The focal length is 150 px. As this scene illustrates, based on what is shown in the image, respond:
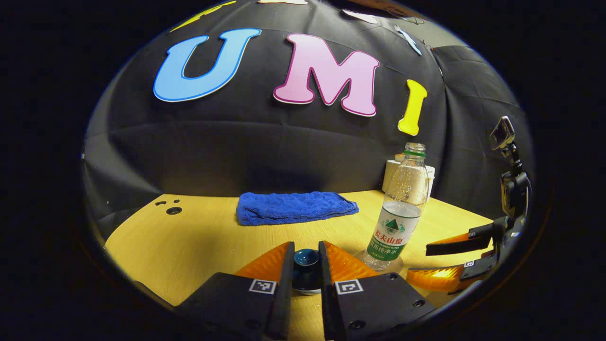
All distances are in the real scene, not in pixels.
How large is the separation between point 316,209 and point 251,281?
36.1 cm

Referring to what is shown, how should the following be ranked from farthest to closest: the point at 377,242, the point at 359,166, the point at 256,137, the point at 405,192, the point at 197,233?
1. the point at 359,166
2. the point at 256,137
3. the point at 197,233
4. the point at 377,242
5. the point at 405,192

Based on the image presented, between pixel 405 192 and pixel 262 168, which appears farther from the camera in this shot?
pixel 262 168

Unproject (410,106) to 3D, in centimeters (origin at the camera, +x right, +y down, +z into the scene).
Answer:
(45.8, -32.2, 47.0)

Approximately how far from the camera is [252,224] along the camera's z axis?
13.28 inches

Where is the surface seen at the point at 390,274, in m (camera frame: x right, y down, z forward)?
(0.055, 0.073, 0.062)

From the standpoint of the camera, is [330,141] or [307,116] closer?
[307,116]

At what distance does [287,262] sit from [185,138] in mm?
446

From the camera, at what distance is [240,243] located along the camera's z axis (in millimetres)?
261

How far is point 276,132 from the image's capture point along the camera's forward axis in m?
0.407

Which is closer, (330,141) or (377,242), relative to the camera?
(377,242)

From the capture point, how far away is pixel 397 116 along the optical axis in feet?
1.580

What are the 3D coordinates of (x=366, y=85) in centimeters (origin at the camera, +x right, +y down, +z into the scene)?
(21.4, -34.1, 40.3)

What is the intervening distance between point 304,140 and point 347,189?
0.284m

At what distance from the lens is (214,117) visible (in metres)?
0.332

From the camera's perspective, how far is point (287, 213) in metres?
0.376

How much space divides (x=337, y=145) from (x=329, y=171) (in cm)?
10.5

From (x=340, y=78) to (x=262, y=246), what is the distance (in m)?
0.552

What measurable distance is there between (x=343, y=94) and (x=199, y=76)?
0.431 meters

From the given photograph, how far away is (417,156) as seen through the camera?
14.8cm

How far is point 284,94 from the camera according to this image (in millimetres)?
360

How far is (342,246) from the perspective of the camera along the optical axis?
274 millimetres

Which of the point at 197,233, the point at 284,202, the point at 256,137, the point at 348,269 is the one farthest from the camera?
the point at 284,202
